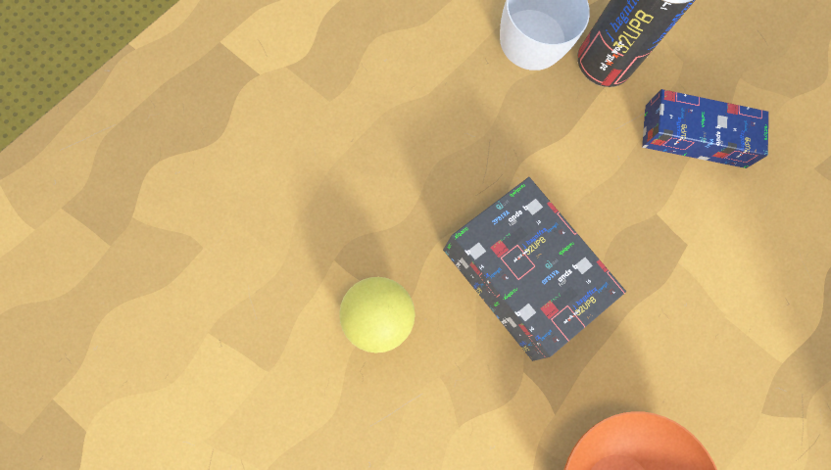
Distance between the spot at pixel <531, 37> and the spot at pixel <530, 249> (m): 0.217 meters
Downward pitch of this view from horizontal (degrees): 74°
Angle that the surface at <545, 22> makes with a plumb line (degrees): 90°
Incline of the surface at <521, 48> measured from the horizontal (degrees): 86°
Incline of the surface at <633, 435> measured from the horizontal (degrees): 47°
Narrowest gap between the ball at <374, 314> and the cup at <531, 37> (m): 0.230 meters
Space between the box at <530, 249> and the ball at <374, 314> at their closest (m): 0.050 meters
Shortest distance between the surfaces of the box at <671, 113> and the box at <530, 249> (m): 0.124 meters
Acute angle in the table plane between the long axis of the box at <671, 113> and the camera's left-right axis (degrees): 10°
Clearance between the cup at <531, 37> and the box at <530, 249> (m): 0.117 meters
